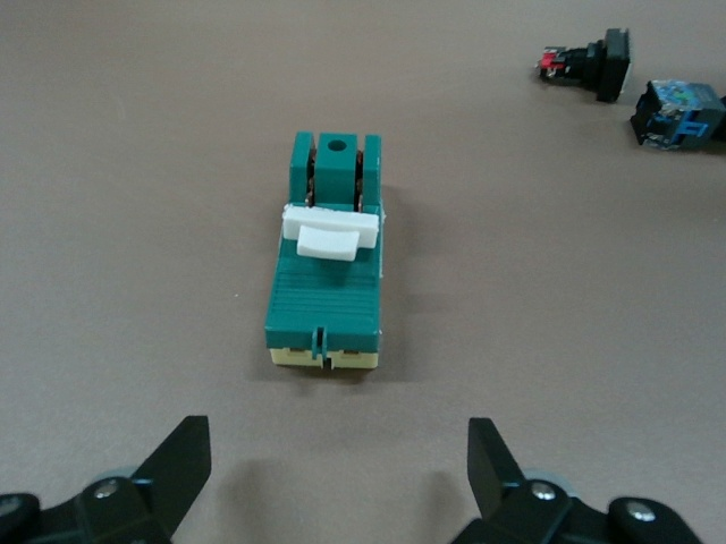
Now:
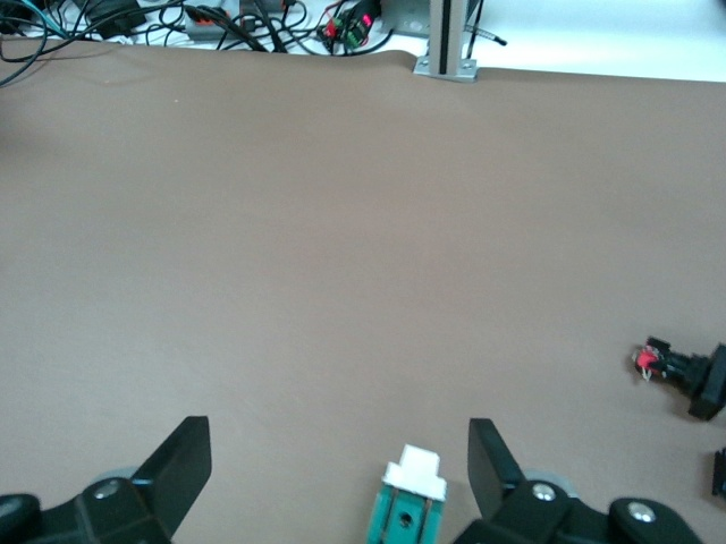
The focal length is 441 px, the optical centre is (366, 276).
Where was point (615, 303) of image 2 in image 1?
[505, 45]
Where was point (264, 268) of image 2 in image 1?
[108, 54]
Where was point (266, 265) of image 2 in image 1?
[110, 52]
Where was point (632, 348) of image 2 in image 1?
[532, 69]
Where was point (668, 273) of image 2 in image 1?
[544, 27]
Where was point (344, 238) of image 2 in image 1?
[208, 28]
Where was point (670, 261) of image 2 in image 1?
[542, 20]
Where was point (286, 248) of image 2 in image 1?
[135, 39]
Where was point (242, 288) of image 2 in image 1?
[78, 71]
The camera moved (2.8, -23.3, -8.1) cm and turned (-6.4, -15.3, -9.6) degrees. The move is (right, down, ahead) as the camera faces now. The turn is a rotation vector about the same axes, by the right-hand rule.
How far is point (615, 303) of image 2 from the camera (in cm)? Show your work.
Match in image 1: (505, 45)
Lens distortion: small
Without the rotation = (505, 45) rotated by (6.4, 15.3, 9.6) degrees = (720, -20)
Disparity in y = -20 − 303 = -323 px
Pixels from centre = -20 − 276 = -296 px
Depth = (focal length × move down − pixels from centre × move ahead) ÷ disparity = (441 × (-23.3) − (-296) × (-8.1)) ÷ (-323) = (-10275.3 − 2397.6) ÷ (-323) = -12672.9 ÷ (-323) = 39.2 cm
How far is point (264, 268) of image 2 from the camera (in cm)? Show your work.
Match in image 1: (108, 54)
Lens distortion: small
Without the rotation = (108, 54) rotated by (6.4, 15.3, 9.6) degrees = (277, -15)
Disparity in y = -15 − 268 = -283 px
Pixels from centre = -15 − 276 = -291 px
Depth = (focal length × move down − pixels from centre × move ahead) ÷ disparity = (441 × (-23.3) − (-291) × (-8.1)) ÷ (-283) = (-10275.3 − 2357.1) ÷ (-283) = -12632.4 ÷ (-283) = 44.6 cm
